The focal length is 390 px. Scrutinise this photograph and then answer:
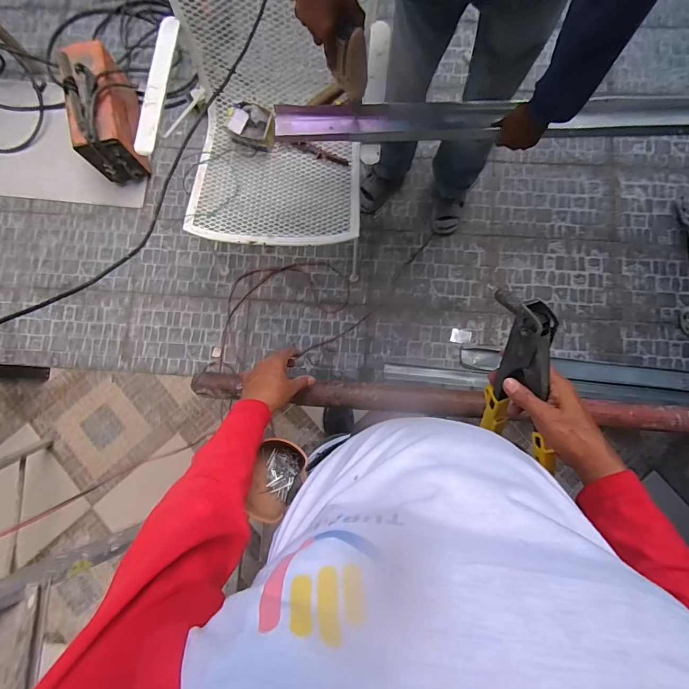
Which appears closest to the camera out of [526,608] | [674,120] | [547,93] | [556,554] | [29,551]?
[526,608]

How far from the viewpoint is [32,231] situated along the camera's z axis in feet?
5.418

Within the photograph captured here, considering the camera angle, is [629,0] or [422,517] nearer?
[422,517]

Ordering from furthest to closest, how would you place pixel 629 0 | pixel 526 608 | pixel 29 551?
pixel 29 551
pixel 629 0
pixel 526 608

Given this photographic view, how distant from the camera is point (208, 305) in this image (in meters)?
1.562

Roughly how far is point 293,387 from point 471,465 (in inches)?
13.71

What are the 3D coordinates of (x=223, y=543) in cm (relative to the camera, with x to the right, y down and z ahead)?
(-11.9, 19.5, 38.3)

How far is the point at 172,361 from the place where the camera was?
5.043ft

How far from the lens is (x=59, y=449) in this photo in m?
1.557

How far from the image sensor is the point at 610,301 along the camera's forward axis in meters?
1.516

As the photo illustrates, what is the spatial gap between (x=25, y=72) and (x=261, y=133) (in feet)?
4.298

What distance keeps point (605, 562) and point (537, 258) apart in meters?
1.501

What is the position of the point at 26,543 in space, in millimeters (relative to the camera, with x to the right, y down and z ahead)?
(-1139, 713, 1397)

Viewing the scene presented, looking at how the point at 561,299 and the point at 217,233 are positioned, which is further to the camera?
the point at 561,299

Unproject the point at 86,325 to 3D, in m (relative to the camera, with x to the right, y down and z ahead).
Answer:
(-1.059, -0.077, 1.597)

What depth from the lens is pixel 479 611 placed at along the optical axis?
0.638 ft

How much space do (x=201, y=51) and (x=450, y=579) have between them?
1.383 m

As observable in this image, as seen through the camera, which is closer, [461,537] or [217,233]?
[461,537]

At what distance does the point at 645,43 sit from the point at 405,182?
3.683ft

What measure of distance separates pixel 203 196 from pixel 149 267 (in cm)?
53.7

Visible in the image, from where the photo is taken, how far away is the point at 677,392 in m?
1.465

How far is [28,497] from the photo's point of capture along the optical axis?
1478 mm

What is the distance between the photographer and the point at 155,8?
1.775 m
